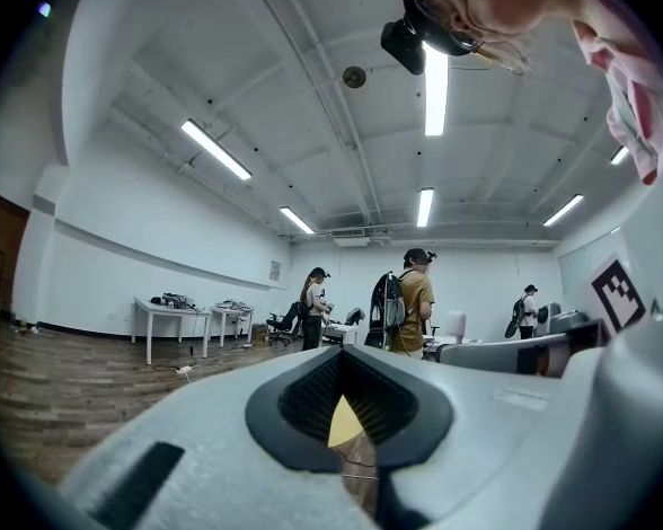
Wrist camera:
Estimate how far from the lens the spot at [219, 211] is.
I'd say 3.2 m.

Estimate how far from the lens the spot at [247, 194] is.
I'd say 3.5 m.

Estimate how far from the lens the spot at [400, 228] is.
I'd say 4.5 m.

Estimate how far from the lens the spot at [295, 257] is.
I'd say 5.5 m.

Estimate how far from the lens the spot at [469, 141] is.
I'd say 1.8 m.

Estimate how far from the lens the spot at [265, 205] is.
I'd say 3.9 m.

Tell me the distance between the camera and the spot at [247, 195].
Around 3.5 m.

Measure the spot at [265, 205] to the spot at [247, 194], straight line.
~0.5 m

